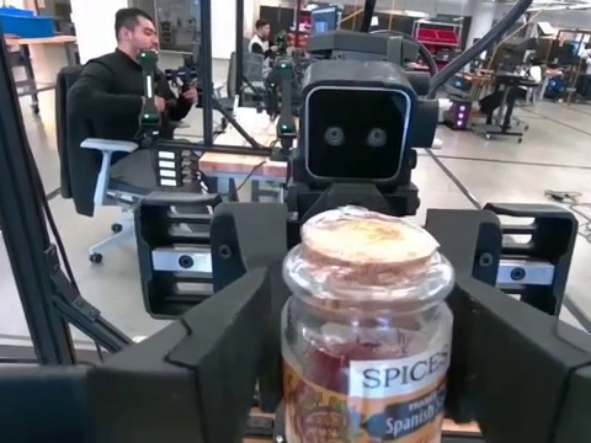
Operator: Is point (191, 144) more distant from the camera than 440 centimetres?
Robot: No
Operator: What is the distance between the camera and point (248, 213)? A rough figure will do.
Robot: 15 centimetres
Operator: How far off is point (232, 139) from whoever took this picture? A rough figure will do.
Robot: 192 centimetres
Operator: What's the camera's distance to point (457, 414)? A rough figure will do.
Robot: 9 centimetres
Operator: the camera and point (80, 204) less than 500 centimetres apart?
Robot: Yes
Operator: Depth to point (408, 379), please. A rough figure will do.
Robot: 8 centimetres
